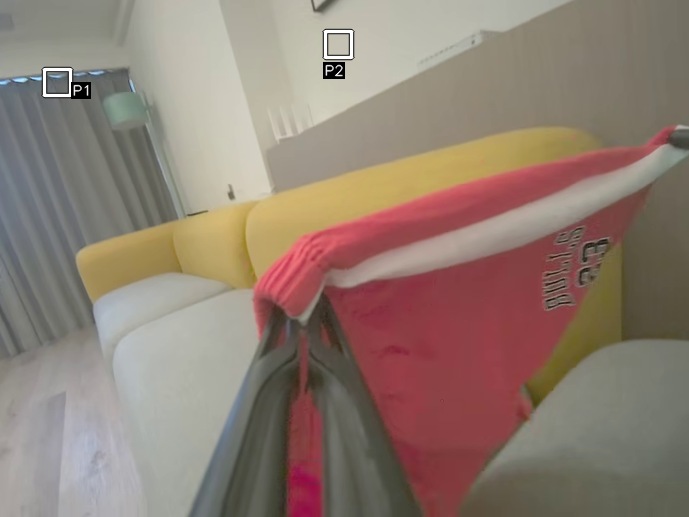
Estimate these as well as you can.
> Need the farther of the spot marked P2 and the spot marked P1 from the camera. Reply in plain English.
Farther: the spot marked P1
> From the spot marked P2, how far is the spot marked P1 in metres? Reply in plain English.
My estimate is 2.52 meters.
